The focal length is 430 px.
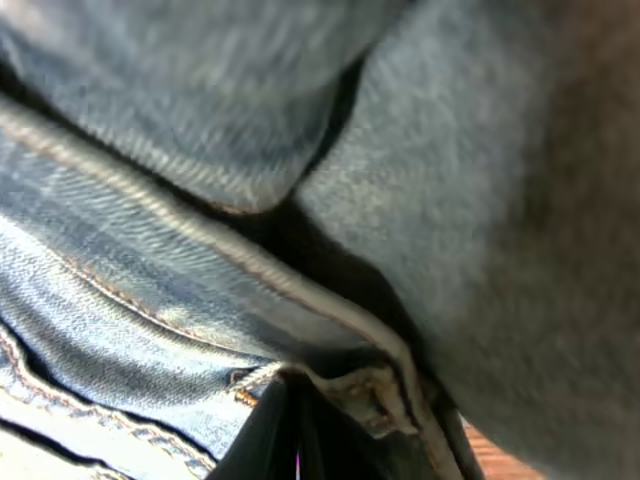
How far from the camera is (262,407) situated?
74 mm

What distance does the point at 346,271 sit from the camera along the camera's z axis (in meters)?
0.085

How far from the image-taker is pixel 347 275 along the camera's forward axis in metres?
0.085

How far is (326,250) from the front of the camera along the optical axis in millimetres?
83

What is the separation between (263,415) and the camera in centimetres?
7.1

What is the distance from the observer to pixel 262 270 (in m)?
0.083

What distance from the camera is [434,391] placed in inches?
3.74

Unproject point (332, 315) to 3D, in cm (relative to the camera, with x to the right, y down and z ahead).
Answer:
(0.2, 1.5, 8.5)

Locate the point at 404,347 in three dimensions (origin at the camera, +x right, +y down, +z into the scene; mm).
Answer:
(17, 22, 89)

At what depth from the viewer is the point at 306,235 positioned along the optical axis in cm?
8.3

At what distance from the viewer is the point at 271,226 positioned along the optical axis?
83 millimetres
